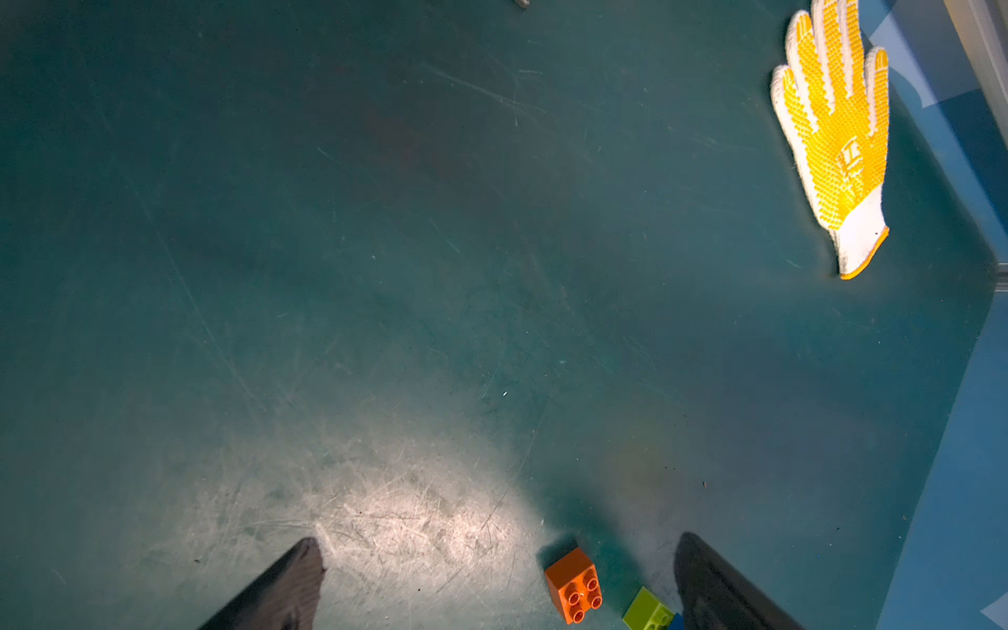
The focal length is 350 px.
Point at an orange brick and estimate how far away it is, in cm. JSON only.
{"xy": [572, 576], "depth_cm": 24.2}
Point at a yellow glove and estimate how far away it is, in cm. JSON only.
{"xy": [831, 110], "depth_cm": 28.6}
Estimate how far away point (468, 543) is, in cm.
22.7
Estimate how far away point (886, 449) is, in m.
0.455
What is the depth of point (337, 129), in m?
0.166
